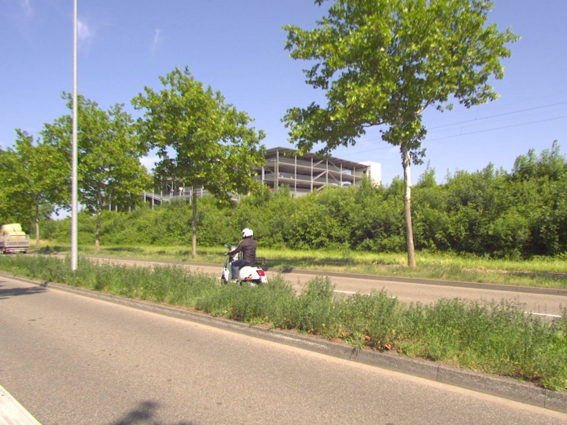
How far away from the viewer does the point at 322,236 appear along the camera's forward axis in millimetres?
34193

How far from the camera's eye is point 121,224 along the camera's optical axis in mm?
64835

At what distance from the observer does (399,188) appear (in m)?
35.5

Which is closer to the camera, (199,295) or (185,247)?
(199,295)

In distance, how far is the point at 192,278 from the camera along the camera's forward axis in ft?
30.3

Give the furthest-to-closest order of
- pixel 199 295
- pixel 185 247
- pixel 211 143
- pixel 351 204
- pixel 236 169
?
pixel 185 247 → pixel 351 204 → pixel 236 169 → pixel 211 143 → pixel 199 295

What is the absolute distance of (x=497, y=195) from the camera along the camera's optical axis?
23.6m

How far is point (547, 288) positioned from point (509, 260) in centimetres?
1082

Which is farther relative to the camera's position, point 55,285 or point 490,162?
point 490,162

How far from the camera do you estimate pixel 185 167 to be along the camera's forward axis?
29.7 metres

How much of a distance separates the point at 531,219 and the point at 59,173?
32225mm

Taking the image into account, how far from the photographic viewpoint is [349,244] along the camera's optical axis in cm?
3217

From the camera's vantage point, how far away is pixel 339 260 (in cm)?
2460

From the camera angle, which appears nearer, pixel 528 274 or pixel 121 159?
pixel 528 274

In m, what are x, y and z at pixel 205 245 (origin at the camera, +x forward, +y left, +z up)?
(43.54, 7.61, -3.21)

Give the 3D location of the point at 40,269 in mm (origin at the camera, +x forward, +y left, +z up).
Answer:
(14694, 7728, -1787)

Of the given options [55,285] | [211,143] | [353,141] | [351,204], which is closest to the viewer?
[55,285]

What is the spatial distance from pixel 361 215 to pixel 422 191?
5462mm

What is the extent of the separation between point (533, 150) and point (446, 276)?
790 inches

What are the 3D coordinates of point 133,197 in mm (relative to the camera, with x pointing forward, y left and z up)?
(37488, 12313, 1185)

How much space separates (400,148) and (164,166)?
55.8 ft

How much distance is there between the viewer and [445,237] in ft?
82.4

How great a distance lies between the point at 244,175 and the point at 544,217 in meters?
16.9
